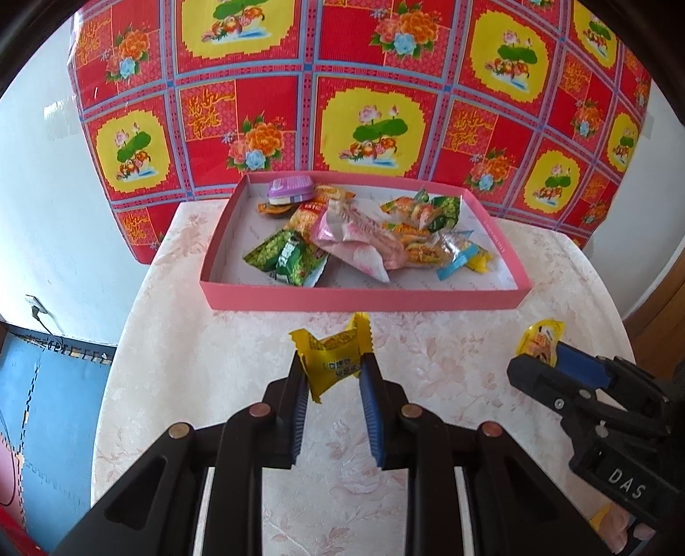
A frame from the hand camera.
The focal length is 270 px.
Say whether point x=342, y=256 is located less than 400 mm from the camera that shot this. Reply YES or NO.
YES.
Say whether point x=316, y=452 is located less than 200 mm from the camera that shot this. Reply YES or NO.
YES.
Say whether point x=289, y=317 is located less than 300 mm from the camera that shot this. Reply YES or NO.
YES.
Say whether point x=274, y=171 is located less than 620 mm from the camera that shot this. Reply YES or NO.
YES.
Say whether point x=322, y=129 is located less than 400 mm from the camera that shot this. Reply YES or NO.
YES.
